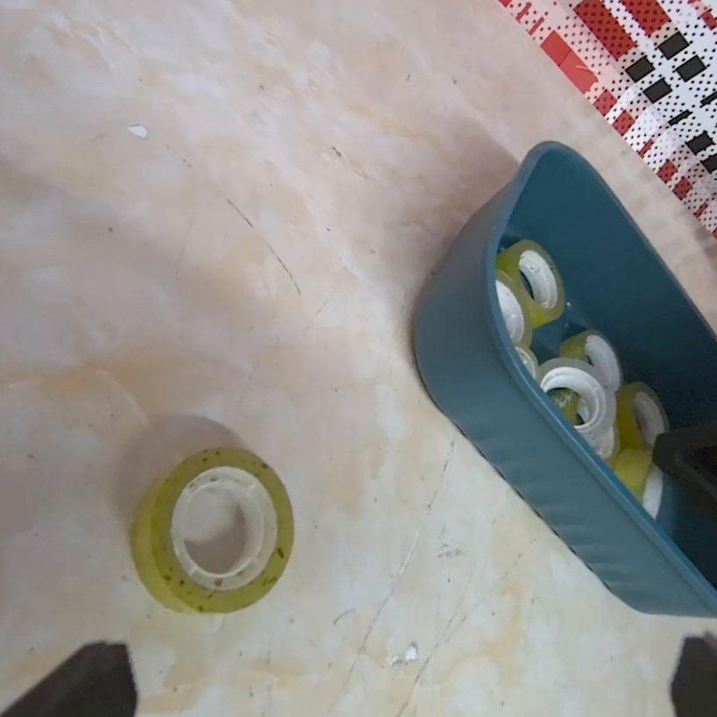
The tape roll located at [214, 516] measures 50 mm across.
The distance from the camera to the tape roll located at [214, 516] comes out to 203 mm.
